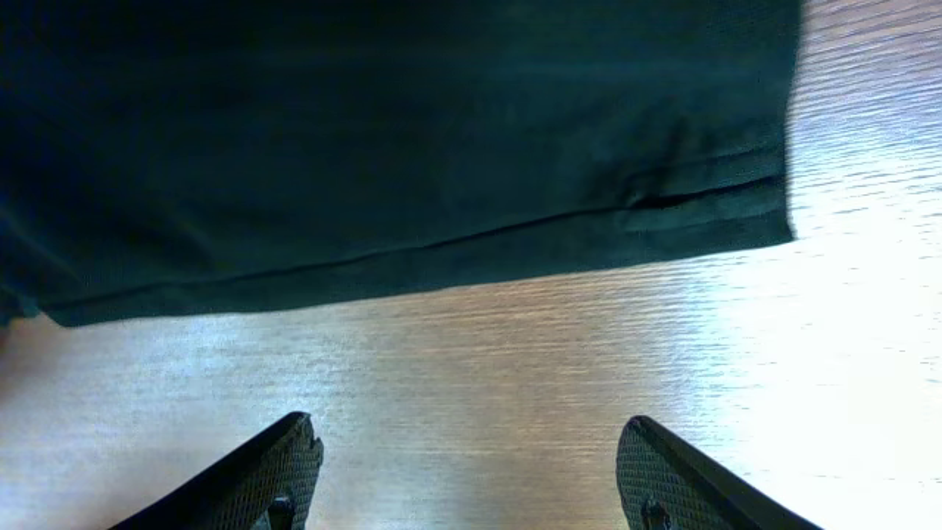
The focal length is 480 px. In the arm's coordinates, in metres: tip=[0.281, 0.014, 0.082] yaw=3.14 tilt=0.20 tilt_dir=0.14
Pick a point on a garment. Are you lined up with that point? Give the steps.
Garment: at (275, 155)
Going straight down, the gripper lands at: (517, 250)
Gap right in the image ≈ -0.090 m
Gap up in the image ≈ 0.031 m
Image right, in the arm's axes = (cos(yaw), sin(yaw)) = (cos(3.14), sin(3.14)) = (-1.000, 0.002)
Image up, in the arm's axes = (-sin(yaw), cos(yaw)) = (-0.002, -1.000)
Move = gap right · image right + gap up · image up = -0.090 · (-1.000, 0.002) + 0.031 · (-0.002, -1.000) = (0.090, -0.031) m
Target = tip + move = (0.281, 0.014) + (0.090, -0.031) = (0.371, -0.017) m
Length of the move = √(0.090² + (-0.031)²) = 0.095 m
Lined up (within 0.02 m)? 0.095 ≥ 0.02, so no
